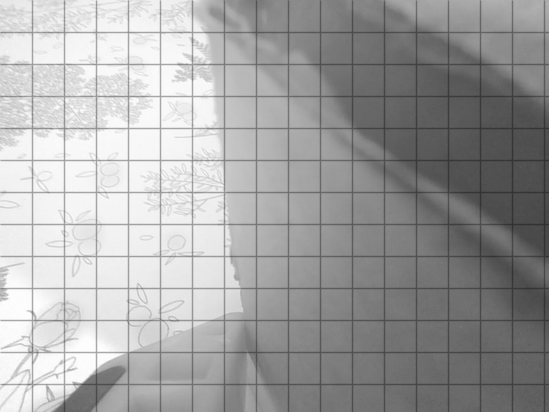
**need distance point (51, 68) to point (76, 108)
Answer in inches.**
1.7

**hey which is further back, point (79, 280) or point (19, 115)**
point (19, 115)

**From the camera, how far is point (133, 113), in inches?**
8.0

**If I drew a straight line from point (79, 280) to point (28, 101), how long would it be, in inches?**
5.0

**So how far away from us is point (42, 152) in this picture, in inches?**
7.1

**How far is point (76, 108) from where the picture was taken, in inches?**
7.9

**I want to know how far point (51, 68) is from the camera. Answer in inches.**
8.5

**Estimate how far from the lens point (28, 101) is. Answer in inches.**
7.8

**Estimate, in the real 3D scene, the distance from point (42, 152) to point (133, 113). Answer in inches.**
2.1

